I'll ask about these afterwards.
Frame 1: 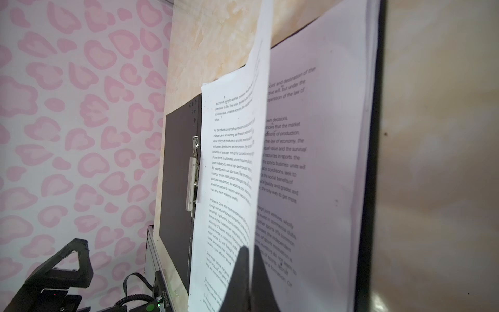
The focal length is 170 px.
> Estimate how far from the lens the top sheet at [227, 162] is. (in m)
roughly 0.206 m
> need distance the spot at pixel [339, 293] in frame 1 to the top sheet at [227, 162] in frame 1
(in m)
roughly 0.148 m
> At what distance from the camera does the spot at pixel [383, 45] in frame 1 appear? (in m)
roughly 0.090 m
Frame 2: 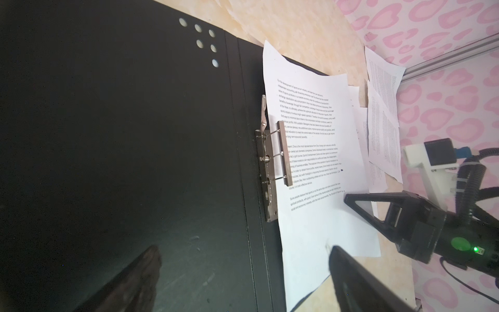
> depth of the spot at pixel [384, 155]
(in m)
roughly 0.497 m
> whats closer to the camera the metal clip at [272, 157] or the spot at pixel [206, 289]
the spot at pixel [206, 289]
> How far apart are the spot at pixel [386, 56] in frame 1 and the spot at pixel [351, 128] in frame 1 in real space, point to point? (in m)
roughly 0.037 m
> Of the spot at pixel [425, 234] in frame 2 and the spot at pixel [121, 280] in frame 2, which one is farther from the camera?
the spot at pixel [425, 234] in frame 2
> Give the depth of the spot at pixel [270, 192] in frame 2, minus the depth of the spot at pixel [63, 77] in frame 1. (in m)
-0.269 m
